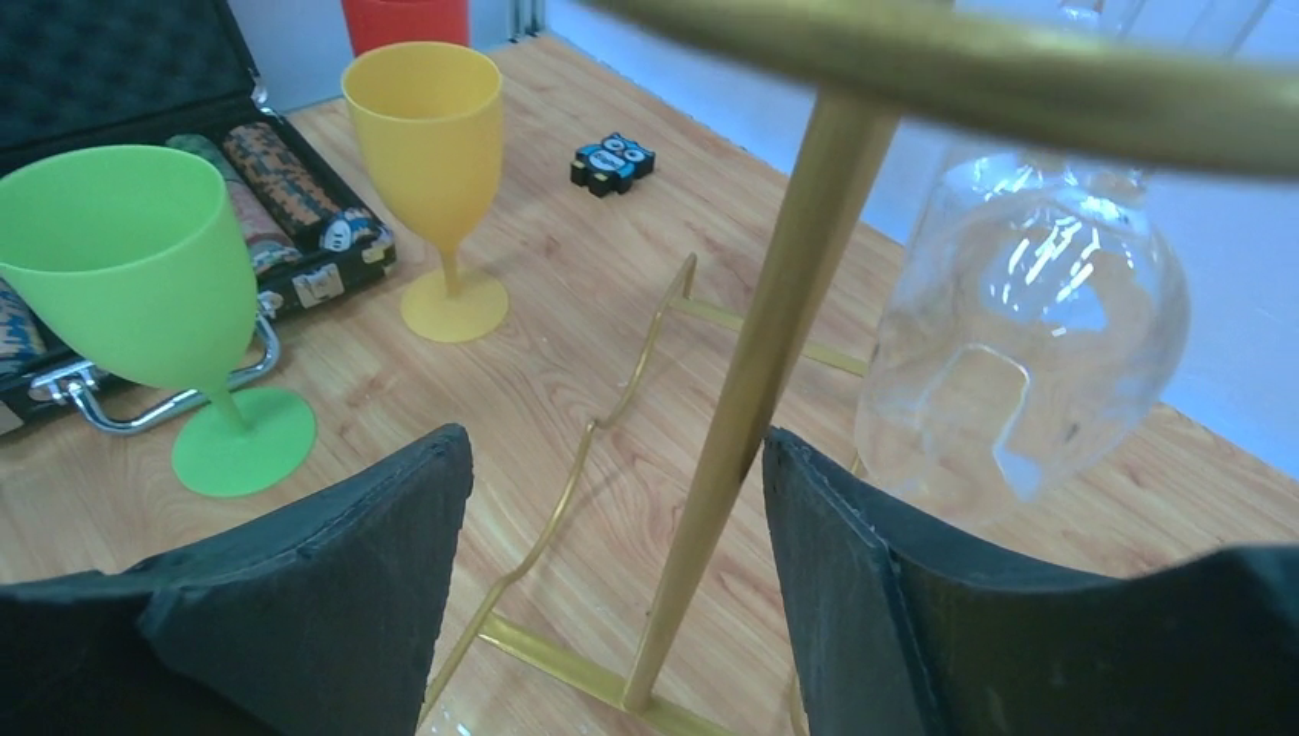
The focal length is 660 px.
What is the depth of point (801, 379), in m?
0.458
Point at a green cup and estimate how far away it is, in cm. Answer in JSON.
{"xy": [111, 233], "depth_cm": 28.8}
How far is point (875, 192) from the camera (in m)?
0.582
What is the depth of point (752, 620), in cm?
34.4
